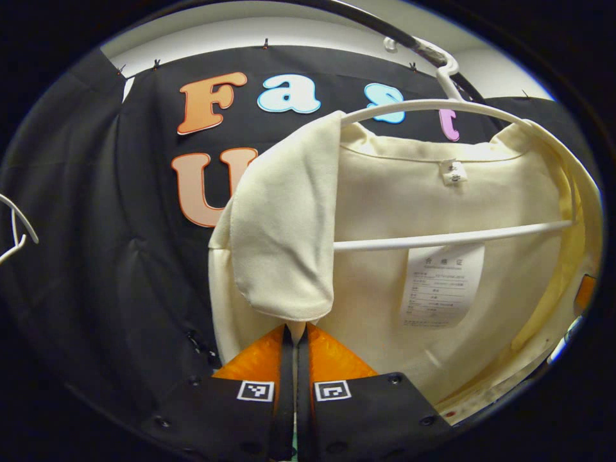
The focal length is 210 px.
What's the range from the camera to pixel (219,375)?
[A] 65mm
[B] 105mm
[A]
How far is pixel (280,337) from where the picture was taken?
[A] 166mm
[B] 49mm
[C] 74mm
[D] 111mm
[D]
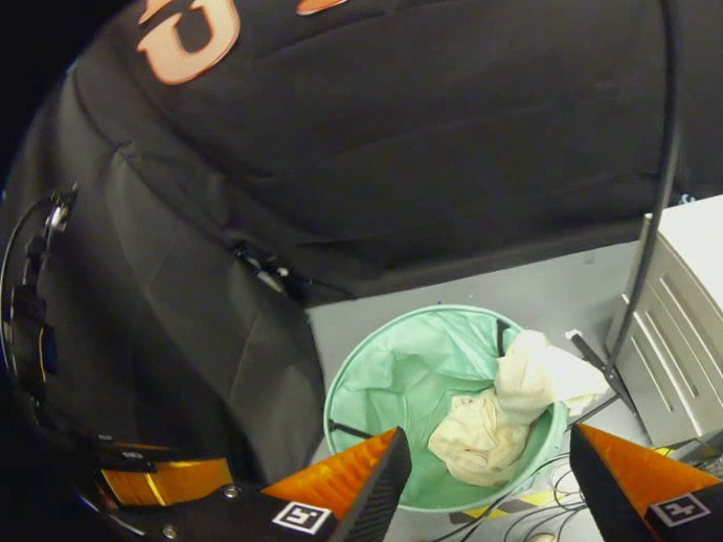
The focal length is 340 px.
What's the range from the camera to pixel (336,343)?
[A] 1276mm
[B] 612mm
[A]
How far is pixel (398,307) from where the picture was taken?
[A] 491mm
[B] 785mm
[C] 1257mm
[C]
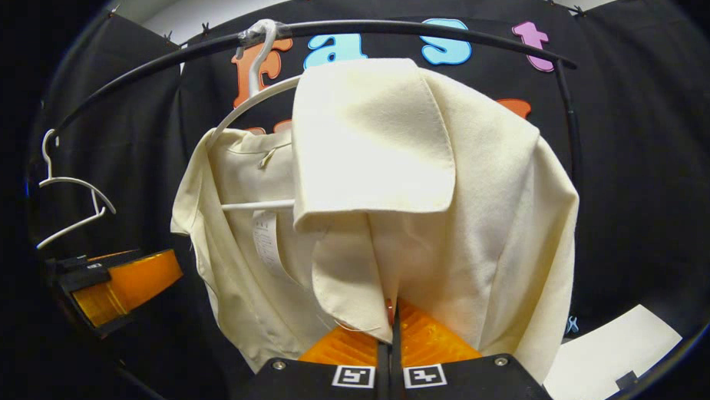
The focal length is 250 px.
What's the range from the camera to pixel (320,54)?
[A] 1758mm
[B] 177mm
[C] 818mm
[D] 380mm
[C]
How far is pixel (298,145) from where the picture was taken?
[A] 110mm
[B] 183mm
[A]
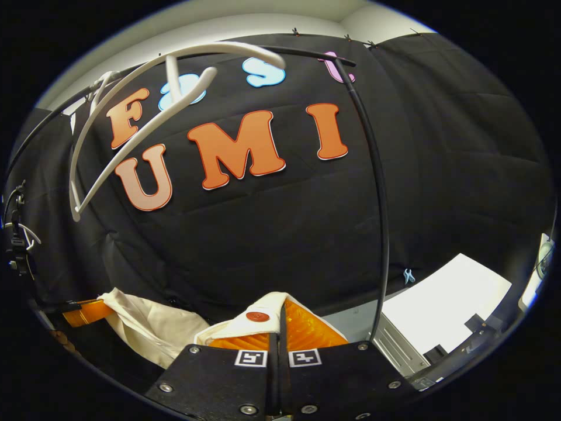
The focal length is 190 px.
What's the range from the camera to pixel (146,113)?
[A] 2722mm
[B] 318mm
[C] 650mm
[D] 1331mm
[C]
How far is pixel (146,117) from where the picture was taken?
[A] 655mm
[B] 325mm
[A]
